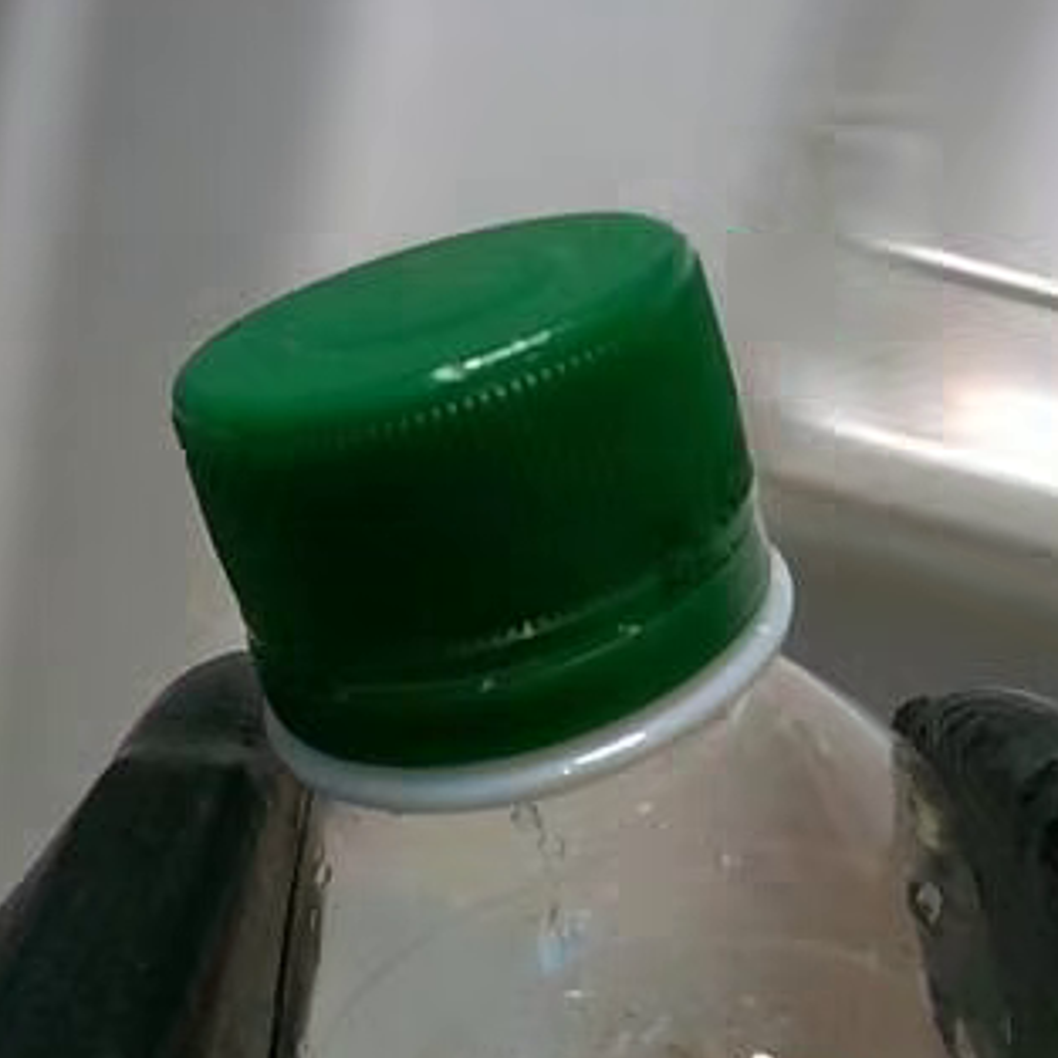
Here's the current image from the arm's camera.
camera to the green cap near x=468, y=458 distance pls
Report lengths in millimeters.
Its depth is about 64 millimeters.

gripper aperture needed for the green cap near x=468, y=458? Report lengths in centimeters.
2.9 centimeters

